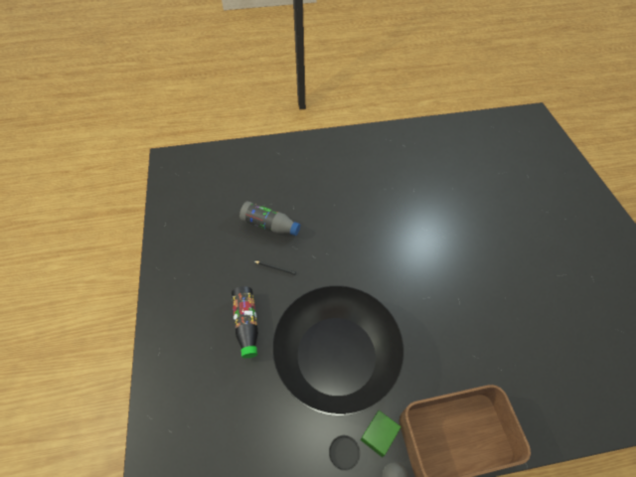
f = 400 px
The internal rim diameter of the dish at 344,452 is 5.2 centimeters.
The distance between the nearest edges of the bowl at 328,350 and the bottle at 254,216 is 17.3 centimeters.
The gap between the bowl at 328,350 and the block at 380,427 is 1.6 centimeters.
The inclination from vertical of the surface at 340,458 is 90 degrees.
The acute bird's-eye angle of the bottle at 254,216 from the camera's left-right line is 23 degrees.
